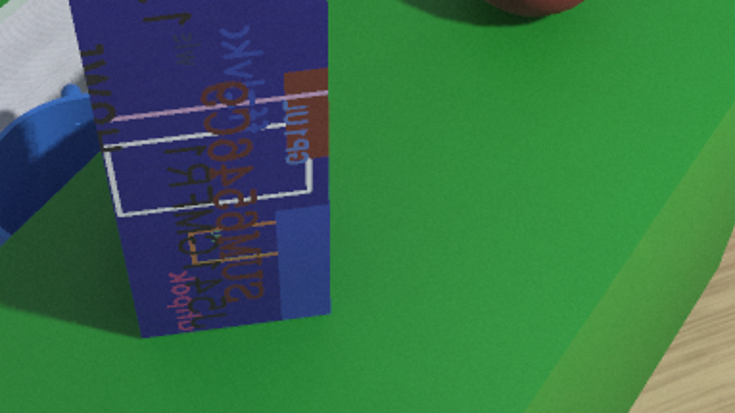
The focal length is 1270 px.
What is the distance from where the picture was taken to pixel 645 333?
24.80 inches

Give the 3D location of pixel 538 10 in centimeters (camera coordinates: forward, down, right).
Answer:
(53.6, -8.2, 7.1)

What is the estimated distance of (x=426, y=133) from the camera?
0.52 m

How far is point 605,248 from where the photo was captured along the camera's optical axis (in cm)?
48.2

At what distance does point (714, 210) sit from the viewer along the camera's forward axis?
0.64m

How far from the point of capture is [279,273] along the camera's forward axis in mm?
435

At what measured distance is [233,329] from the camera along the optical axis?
45.5 cm

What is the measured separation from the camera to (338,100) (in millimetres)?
527

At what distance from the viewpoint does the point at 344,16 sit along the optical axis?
0.56m

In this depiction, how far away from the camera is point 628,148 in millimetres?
513
